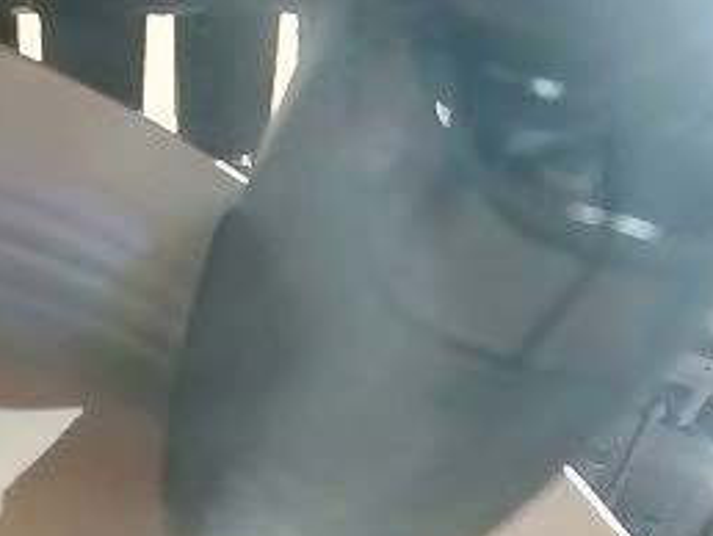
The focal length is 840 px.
Prompt: Can you estimate how far the spot at pixel [333, 106] is from the spot at pixel [319, 274]? (in inches)
Response: Close to 0.6 inches.

Prompt: What's the distance from my viewpoint to the spot at pixel [319, 274]? (in inches)
Response: Its depth is about 3.3 inches.

Prompt: The spot at pixel [562, 40] — depth? (in inches)
Response: The depth is 2.9 inches.

